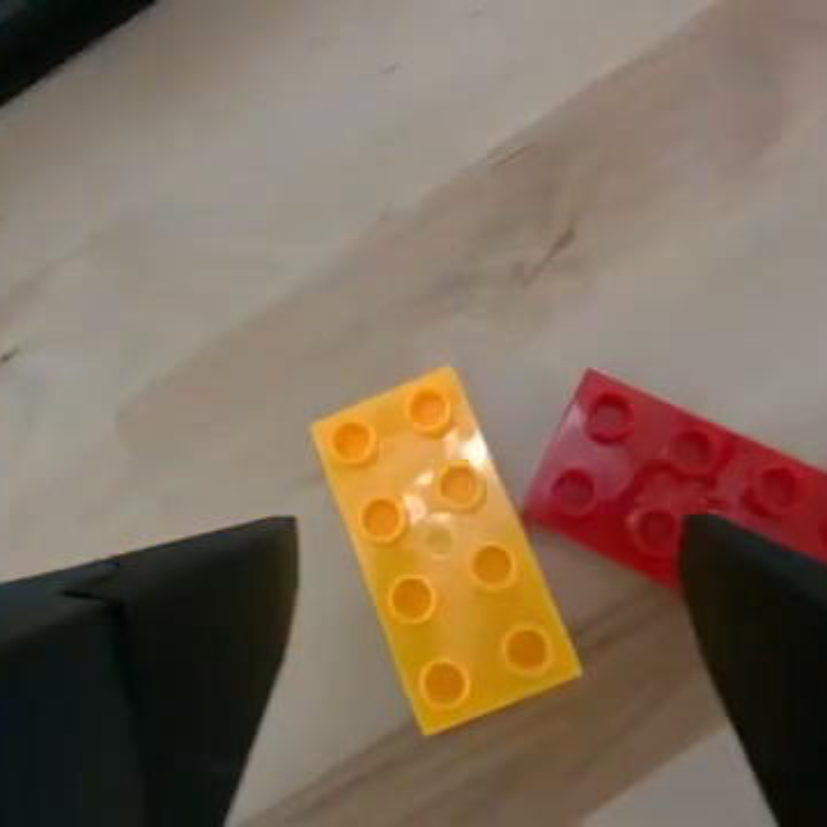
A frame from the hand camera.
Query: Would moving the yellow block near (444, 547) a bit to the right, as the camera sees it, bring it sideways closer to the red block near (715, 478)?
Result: yes
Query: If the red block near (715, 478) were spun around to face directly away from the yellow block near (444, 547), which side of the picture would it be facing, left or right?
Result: right
